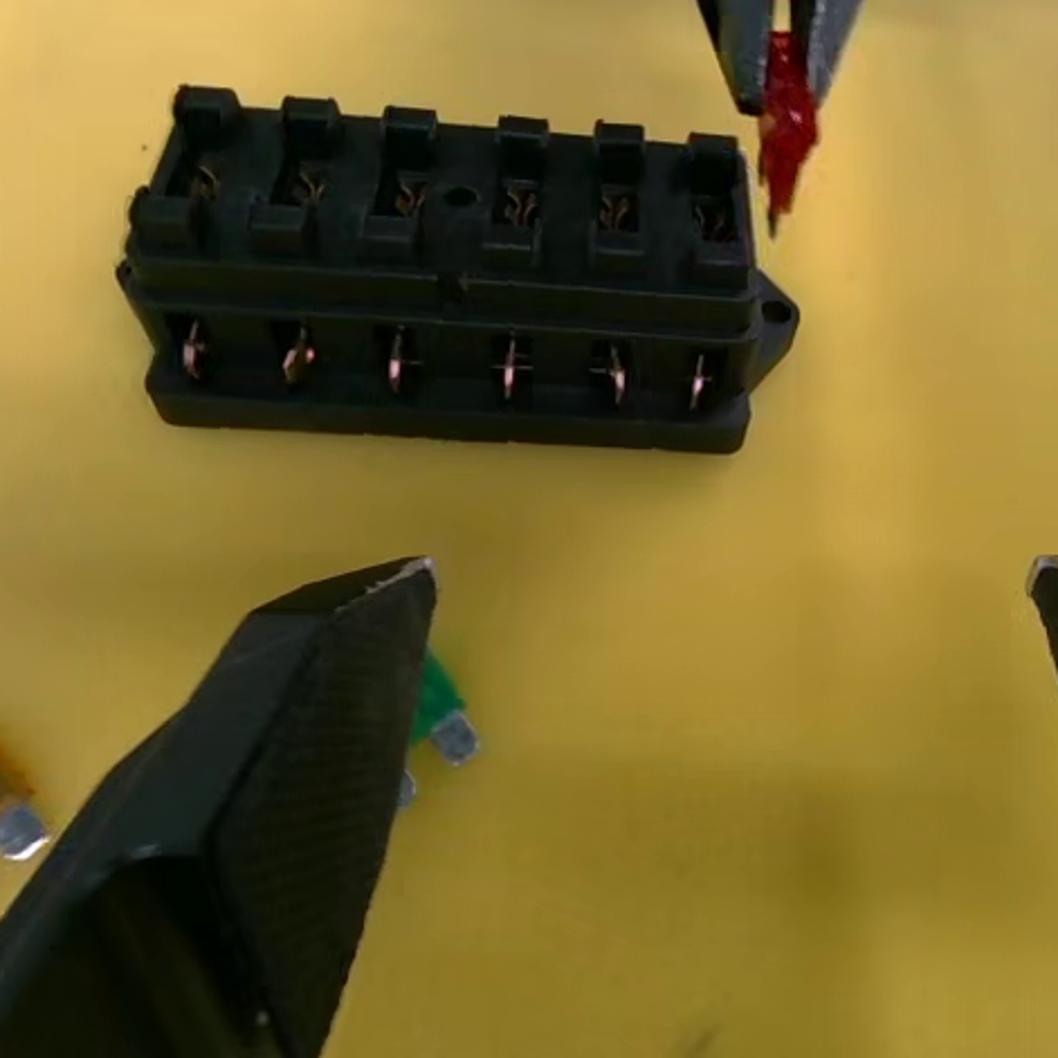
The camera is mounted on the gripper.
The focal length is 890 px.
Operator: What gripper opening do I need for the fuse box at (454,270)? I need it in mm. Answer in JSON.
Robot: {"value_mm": 49}
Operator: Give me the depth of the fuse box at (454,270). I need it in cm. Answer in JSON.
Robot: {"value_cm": 12.8}
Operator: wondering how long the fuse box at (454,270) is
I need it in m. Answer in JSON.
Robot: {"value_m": 0.106}
